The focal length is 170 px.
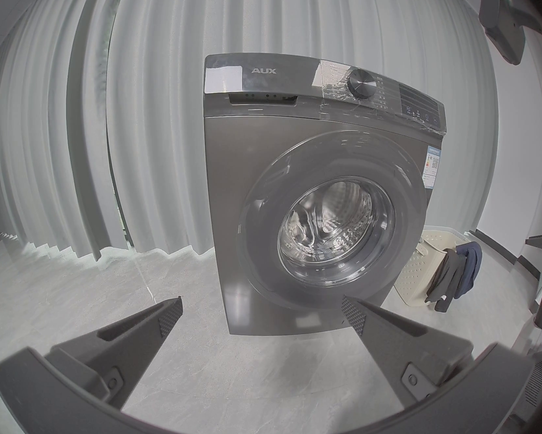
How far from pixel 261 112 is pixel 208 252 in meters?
0.94

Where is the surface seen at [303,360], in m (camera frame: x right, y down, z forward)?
(0.123, 0.505, 0.495)

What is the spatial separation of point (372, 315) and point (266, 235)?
0.942 feet

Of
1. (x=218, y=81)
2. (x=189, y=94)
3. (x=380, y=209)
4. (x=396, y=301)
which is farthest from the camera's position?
(x=396, y=301)

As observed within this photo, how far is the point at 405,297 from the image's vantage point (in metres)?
0.69

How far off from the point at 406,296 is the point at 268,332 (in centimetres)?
70.6

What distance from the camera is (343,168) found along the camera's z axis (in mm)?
304

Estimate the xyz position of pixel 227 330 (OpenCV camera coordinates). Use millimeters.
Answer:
(-165, 449, 587)

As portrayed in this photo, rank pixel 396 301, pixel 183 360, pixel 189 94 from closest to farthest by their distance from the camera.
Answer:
pixel 183 360, pixel 189 94, pixel 396 301

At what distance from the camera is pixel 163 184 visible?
31.47 inches

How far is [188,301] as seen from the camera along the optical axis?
68.6cm

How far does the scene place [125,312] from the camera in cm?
55.0

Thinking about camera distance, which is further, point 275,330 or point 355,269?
point 275,330

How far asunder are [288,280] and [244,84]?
1.406ft

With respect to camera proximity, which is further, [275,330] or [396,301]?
[396,301]

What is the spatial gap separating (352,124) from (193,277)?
3.063 ft

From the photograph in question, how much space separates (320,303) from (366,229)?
24.3 cm

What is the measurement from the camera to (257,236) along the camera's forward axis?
0.35 meters

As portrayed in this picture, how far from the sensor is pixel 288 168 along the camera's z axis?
290 mm

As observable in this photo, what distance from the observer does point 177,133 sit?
0.69 metres

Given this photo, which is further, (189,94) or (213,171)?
(189,94)

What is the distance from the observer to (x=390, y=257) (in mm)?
404

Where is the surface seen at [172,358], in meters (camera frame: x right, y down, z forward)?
(-0.338, 0.508, 0.437)
